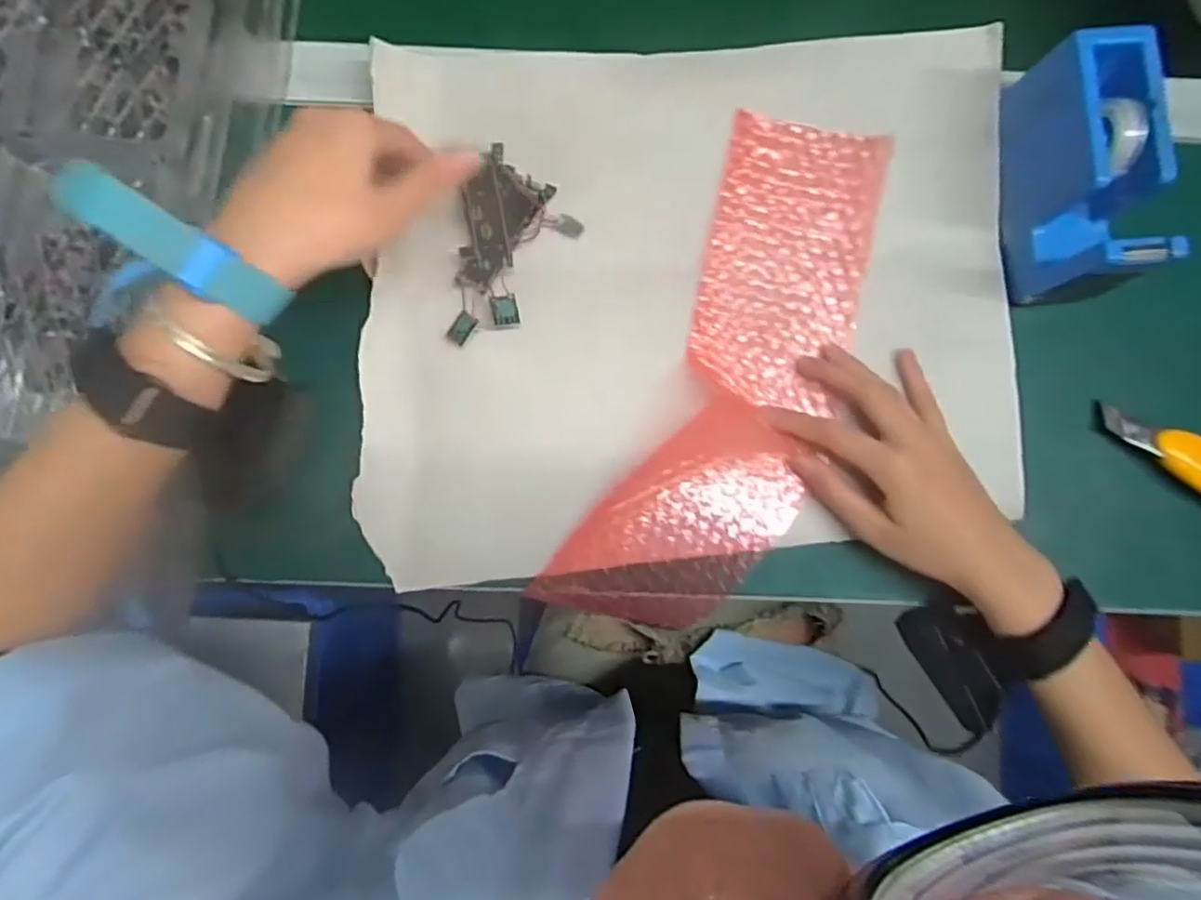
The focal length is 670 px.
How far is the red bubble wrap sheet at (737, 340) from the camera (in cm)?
41.0
